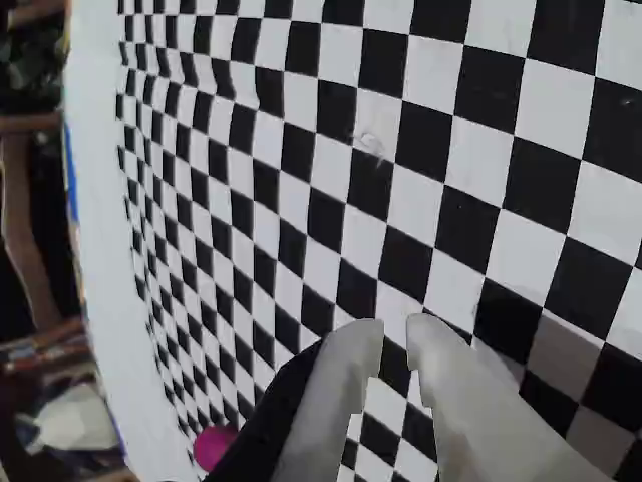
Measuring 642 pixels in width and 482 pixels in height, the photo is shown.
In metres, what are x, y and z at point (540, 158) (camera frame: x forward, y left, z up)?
(0.129, -0.045, 0.020)

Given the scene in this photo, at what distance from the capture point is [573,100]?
119mm

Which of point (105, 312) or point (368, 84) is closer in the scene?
point (368, 84)

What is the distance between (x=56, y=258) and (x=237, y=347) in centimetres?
88.6

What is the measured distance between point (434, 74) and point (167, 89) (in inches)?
7.57

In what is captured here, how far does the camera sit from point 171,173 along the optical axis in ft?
0.974

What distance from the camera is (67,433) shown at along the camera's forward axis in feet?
3.712

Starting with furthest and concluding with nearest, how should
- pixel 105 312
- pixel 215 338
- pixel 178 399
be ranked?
pixel 105 312 > pixel 178 399 > pixel 215 338

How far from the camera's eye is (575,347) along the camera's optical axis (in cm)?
13.2

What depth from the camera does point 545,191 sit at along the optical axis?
0.429 ft

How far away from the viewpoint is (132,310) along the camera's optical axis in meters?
0.434

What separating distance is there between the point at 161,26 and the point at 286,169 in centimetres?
14.2

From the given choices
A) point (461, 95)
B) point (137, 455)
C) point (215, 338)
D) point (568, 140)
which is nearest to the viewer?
point (568, 140)

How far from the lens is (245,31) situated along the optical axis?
211mm

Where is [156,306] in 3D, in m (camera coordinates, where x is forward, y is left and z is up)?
(0.372, 0.147, -0.050)

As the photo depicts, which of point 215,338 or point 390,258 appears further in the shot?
point 215,338

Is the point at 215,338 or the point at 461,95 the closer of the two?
the point at 461,95

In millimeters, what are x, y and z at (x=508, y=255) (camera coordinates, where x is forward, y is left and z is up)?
(144, -39, -5)

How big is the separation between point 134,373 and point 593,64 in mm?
498

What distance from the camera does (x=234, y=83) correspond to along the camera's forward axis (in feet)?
0.741

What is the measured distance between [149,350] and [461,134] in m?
0.361

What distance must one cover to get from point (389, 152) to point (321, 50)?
1.81 inches

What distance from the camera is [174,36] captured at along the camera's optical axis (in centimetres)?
26.3
